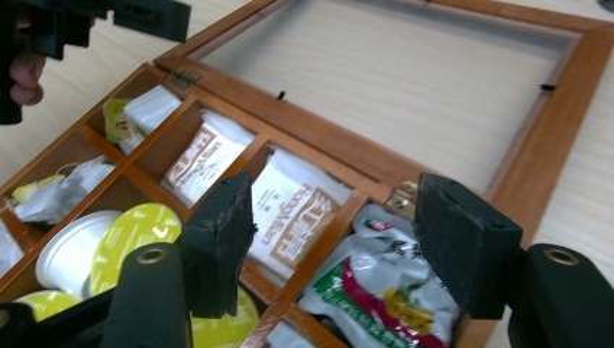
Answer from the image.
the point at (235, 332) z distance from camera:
5 inches
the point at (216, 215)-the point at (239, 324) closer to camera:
The point at (216, 215)
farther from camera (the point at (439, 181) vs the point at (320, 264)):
The point at (320, 264)
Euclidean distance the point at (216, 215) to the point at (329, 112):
7 inches
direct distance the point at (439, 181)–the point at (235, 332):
4 inches
